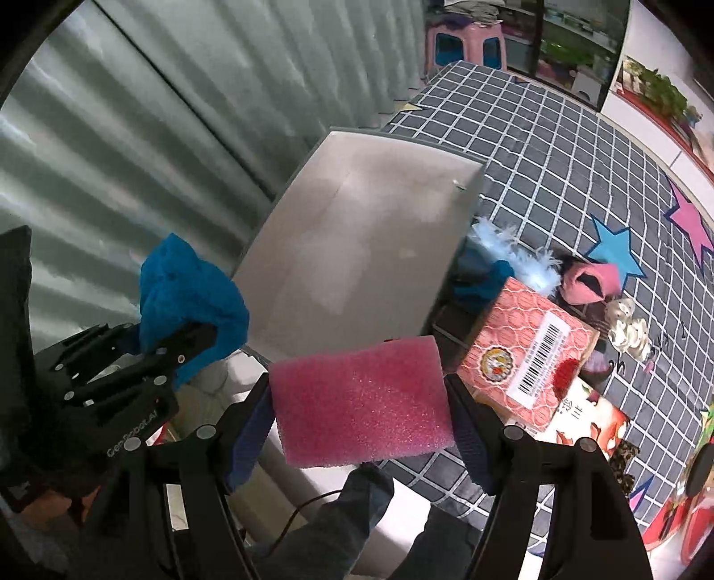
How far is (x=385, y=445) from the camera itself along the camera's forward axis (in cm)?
9.2

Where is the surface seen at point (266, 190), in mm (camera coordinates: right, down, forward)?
(-327, -400, 865)

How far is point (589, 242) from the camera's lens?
0.927 feet

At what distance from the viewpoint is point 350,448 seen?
0.305 feet

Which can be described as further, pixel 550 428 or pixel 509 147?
pixel 509 147

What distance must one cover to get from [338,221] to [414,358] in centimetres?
30.3

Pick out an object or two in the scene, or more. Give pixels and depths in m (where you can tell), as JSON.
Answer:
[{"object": "pink foam sponge", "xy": [361, 401], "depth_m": 0.098}, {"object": "checked table", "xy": [557, 147], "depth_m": 0.324}, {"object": "white box", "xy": [357, 232], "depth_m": 0.357}, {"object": "pink carton", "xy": [530, 357], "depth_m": 0.146}, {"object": "flowered tissue box", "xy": [585, 415]}, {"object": "pink slipper", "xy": [588, 277], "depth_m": 0.229}]

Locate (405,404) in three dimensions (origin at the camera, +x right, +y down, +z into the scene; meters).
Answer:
(0.017, 0.037, 0.096)

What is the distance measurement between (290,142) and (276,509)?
1.181 metres

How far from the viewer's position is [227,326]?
16.7 centimetres

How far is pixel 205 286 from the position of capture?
143mm

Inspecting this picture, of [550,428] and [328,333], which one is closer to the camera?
[550,428]

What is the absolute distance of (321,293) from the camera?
1.136 ft

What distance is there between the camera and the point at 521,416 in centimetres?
13.8

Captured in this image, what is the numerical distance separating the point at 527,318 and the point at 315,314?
249 mm

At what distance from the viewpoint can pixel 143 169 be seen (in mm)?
467

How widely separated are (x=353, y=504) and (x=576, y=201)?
2.297 feet

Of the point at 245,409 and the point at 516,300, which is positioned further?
the point at 516,300
